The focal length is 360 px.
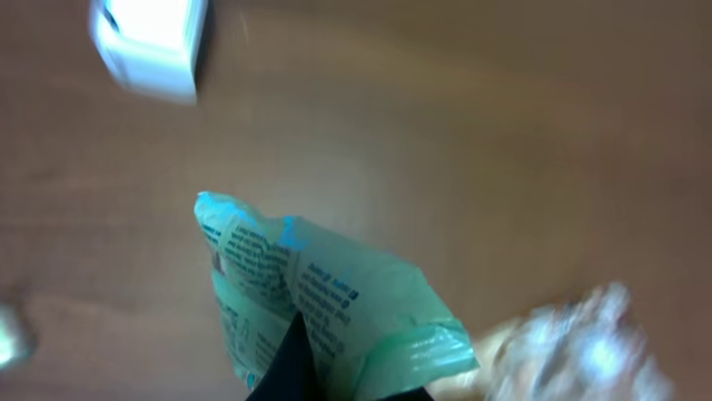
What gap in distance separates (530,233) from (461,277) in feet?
0.356

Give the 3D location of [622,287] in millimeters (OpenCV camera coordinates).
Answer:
(338, 111, 448)

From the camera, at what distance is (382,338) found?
0.066 meters

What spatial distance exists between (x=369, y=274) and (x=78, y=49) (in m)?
0.472

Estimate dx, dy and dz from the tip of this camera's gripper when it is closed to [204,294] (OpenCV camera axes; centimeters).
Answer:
(-15.1, 6.2, 27.0)

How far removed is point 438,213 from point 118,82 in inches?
15.25

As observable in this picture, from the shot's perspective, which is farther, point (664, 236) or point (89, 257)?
point (664, 236)

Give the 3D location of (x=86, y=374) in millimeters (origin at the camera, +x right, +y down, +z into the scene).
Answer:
(-249, 164, 334)

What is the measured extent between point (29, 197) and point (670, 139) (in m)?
0.794

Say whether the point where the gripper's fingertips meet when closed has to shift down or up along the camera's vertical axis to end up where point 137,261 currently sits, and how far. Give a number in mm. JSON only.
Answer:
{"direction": "down", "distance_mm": 28}

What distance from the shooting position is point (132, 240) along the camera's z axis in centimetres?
36.3

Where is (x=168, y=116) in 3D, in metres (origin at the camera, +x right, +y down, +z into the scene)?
(-0.202, -0.091, 0.394)

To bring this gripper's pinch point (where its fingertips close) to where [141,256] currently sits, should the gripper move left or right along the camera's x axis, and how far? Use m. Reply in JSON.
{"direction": "left", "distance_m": 0.213}

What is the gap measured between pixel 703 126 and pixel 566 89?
0.225 m

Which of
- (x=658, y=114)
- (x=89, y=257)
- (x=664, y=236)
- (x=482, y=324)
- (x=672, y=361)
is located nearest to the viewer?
(x=89, y=257)

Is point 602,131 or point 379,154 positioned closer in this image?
point 379,154

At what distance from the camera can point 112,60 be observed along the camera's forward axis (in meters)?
0.354

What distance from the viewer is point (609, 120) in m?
0.498

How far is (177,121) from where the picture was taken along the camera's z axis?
0.394 metres

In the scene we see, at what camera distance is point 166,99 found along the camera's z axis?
1.301 ft

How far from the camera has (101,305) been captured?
13.66 inches

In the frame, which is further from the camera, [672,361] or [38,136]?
[672,361]

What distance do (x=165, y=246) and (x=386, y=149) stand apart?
0.865 feet

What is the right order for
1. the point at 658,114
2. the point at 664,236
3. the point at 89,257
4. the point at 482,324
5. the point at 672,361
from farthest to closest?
1. the point at 658,114
2. the point at 664,236
3. the point at 672,361
4. the point at 482,324
5. the point at 89,257

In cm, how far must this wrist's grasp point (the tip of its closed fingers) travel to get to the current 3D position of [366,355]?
3.0

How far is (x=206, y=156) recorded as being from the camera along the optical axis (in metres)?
0.392

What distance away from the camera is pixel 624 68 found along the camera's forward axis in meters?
0.517
